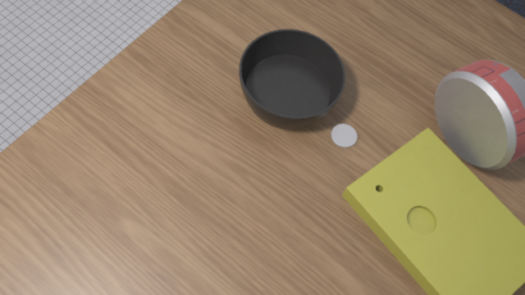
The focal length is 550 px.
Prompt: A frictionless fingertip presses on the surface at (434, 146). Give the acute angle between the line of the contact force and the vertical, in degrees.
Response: 0

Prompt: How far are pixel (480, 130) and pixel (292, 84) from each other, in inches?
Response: 6.2

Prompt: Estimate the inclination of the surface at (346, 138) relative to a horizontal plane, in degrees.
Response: 0

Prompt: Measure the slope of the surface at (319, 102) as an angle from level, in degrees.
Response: 0

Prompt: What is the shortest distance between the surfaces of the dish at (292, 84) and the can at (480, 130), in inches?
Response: 3.0

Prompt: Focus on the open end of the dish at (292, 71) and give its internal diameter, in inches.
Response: 3.3

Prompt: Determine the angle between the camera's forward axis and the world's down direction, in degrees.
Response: 27

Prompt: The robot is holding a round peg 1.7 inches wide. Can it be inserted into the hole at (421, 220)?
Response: No.

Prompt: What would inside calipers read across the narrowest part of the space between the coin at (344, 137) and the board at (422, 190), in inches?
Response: 1.1

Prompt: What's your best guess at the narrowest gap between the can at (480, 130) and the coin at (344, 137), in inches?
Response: 2.7

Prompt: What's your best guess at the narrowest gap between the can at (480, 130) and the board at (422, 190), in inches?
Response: 0.3

